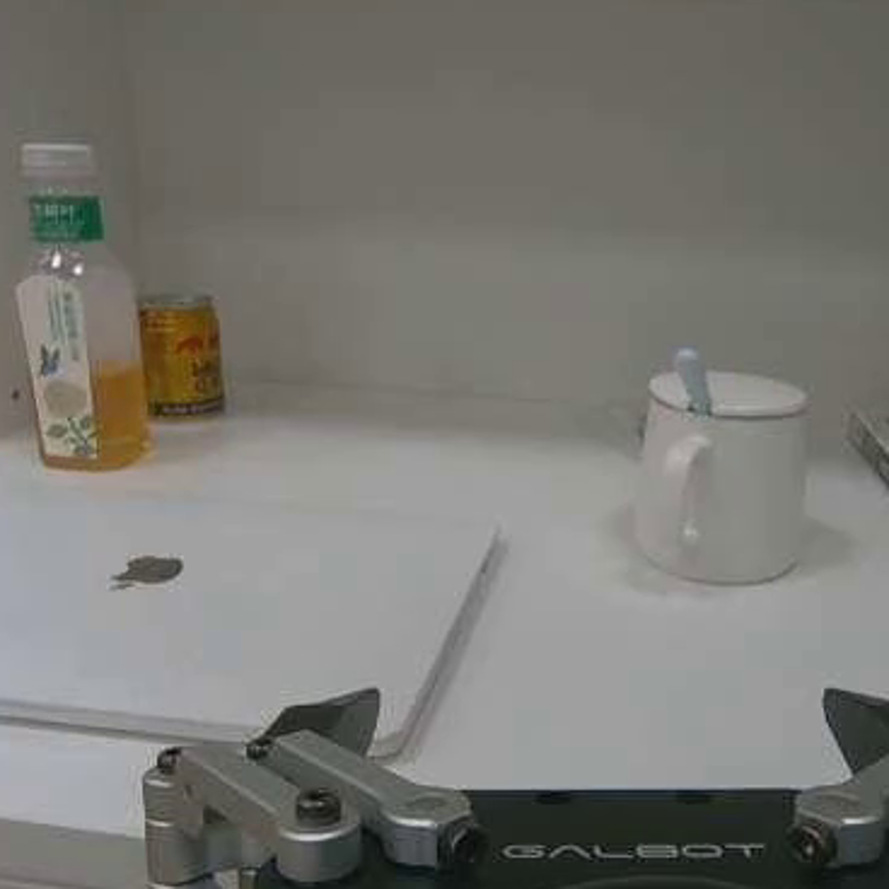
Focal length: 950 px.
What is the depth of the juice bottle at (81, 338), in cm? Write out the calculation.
Actual size ≈ 20.2 cm
Opposite edges: (53, 143), (100, 470)
Size in pixels = √((100 − 53)² + (470 − 143)²) = 330 px
Depth = focal length × actual size ÷ size in pixels = 950 × 20.2 ÷ 330 = 58.2 cm
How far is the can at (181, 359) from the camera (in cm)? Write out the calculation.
Actual size ≈ 8.8 cm
Opposite edges: (176, 296), (186, 414)
Size in pixels = √((186 − 176)² + (414 − 296)²) = 118 px
Depth = focal length × actual size ÷ size in pixels = 950 × 8.8 ÷ 118 = 70.8 cm
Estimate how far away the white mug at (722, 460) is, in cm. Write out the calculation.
Actual size ≈ 11.1 cm
Opposite edges: (717, 580), (726, 372)
Size in pixels = √((726 − 717)² + (580 − 372)²) = 208 px
Depth = focal length × actual size ÷ size in pixels = 950 × 11.1 ÷ 208 = 50.7 cm
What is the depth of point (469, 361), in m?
0.82
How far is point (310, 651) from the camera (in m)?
0.40
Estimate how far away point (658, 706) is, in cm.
38.8
